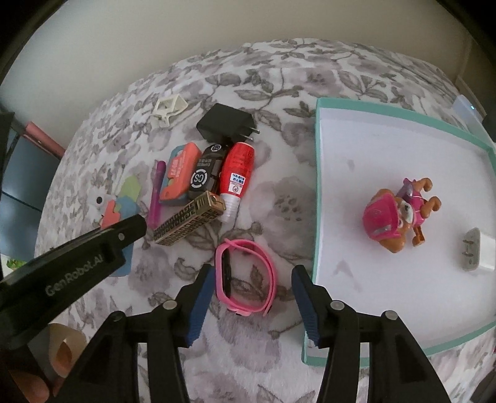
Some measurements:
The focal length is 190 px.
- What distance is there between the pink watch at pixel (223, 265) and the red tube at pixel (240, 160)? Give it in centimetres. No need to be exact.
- ~9 cm
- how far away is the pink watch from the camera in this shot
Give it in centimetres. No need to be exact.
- ~16 cm
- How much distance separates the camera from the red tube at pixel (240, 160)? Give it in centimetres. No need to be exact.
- ~17 cm
